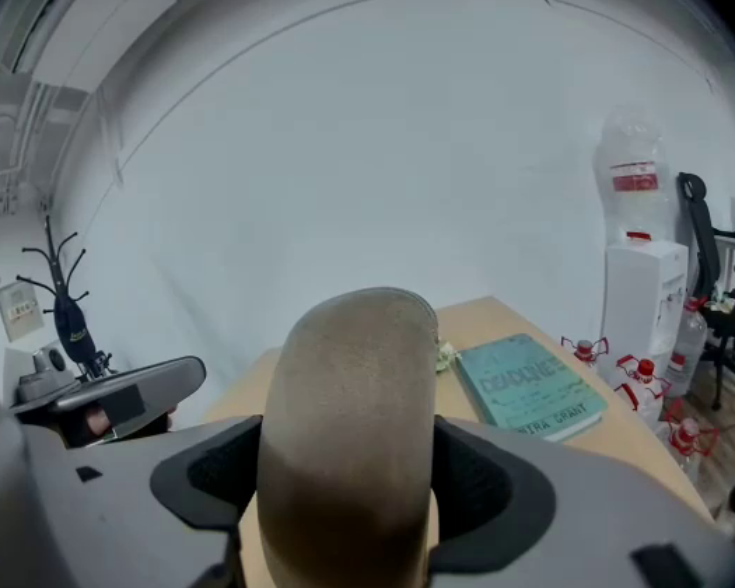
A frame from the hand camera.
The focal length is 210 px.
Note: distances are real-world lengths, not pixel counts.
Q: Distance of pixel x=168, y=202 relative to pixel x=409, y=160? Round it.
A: 125 centimeters
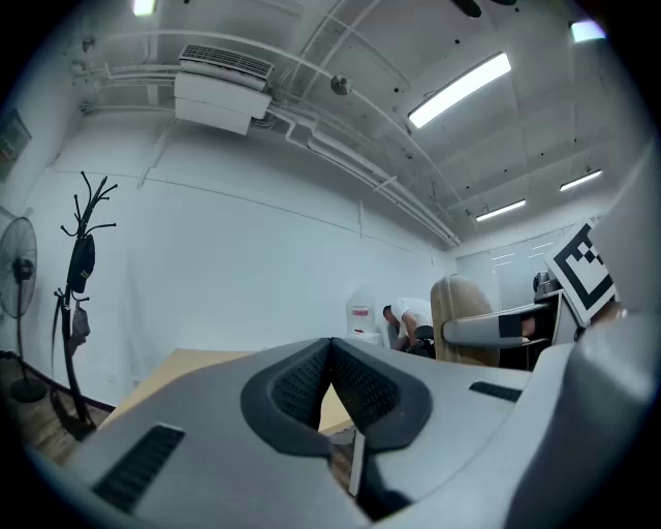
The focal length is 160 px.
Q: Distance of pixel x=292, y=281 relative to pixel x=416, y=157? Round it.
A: 361 centimeters
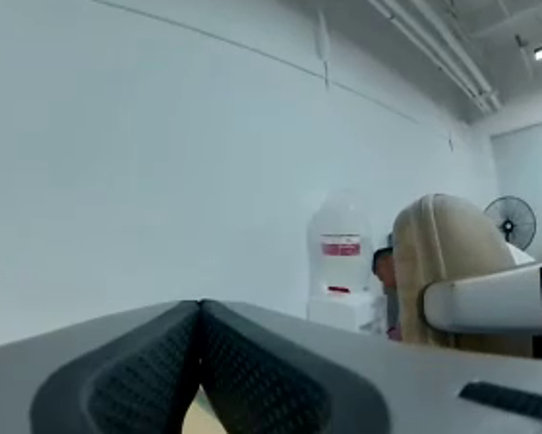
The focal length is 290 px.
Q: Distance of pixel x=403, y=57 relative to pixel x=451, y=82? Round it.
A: 203 centimeters
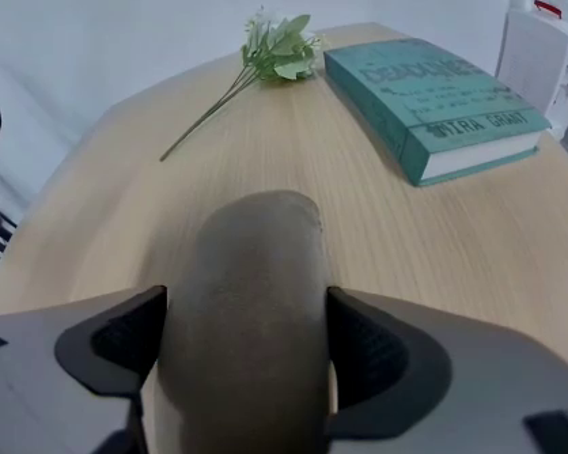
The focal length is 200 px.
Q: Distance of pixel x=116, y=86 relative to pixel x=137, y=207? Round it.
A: 79 centimeters
